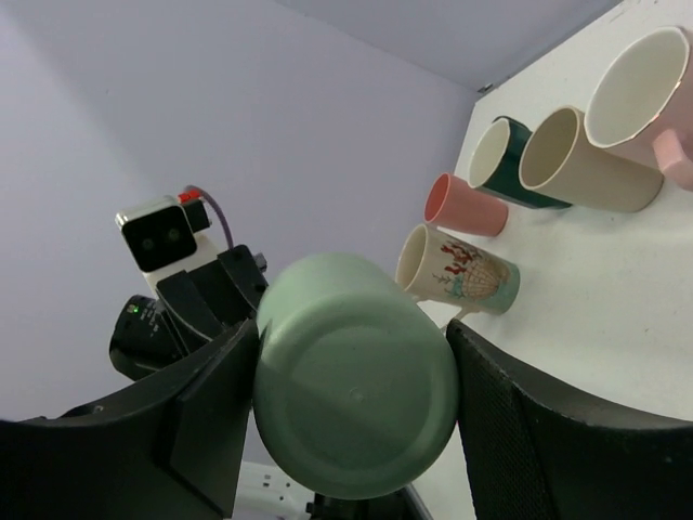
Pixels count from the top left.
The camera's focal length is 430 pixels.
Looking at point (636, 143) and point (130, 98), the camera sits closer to point (636, 143).
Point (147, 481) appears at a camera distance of 68 mm.
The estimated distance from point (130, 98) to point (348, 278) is 849 mm.
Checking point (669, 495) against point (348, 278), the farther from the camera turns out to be point (348, 278).
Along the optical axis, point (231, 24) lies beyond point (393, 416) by 706 mm.
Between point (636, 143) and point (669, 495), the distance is 297 mm.
